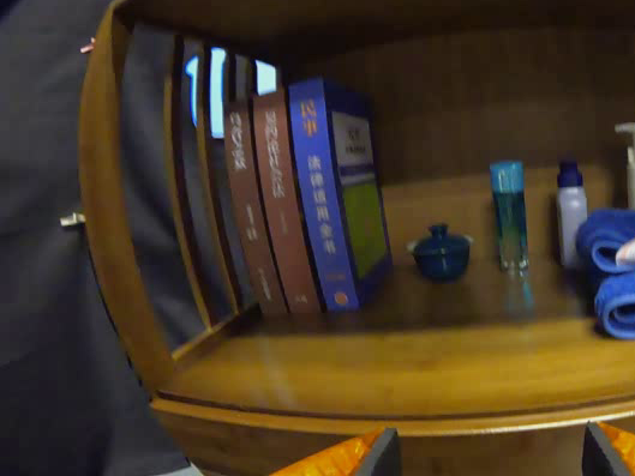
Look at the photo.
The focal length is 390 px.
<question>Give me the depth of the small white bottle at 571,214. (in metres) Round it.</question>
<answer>~0.34m</answer>
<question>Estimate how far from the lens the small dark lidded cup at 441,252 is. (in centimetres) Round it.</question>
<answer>~39cm</answer>
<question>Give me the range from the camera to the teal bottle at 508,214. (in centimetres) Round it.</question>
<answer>~38cm</answer>
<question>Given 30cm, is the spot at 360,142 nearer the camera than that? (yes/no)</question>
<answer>no</answer>
